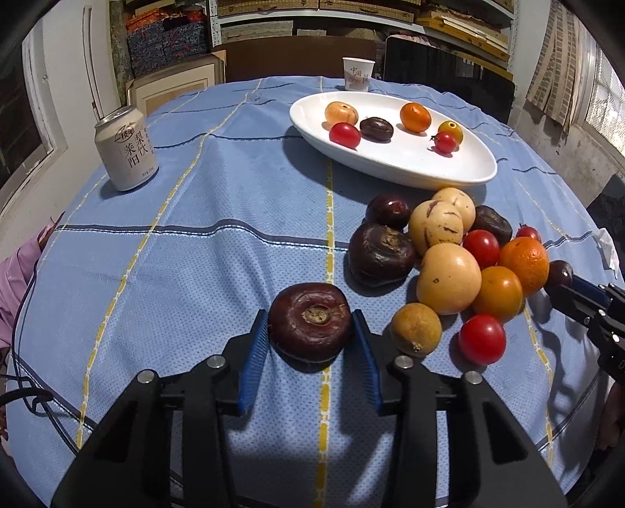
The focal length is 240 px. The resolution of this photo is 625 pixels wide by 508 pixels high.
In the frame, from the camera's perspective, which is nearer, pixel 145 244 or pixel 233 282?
pixel 233 282

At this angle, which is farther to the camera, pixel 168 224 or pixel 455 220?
pixel 168 224

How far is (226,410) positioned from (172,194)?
20.6 centimetres

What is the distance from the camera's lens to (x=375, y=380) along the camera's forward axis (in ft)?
0.237

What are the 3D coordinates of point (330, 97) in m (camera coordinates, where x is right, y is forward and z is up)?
(0.031, 0.293, 0.234)

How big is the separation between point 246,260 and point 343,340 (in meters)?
0.079

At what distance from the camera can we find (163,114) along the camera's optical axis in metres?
0.358

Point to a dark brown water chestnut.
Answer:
[311,321]

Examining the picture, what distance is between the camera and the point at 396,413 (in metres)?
0.063

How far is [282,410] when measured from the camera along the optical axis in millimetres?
97

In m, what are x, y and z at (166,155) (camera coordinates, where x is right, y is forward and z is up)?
(-0.187, 0.256, 0.134)

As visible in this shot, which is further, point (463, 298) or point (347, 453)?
point (463, 298)

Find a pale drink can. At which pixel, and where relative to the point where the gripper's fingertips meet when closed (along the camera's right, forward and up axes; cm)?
(126,147), offset (-18.8, 4.4, 14.8)

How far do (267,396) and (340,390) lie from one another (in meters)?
0.036

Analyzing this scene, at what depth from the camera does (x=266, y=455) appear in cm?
8.2

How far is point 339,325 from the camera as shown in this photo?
10.8cm

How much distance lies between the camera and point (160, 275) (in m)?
0.144

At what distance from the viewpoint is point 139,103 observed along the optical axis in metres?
0.924

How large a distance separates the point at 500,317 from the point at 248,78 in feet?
4.658
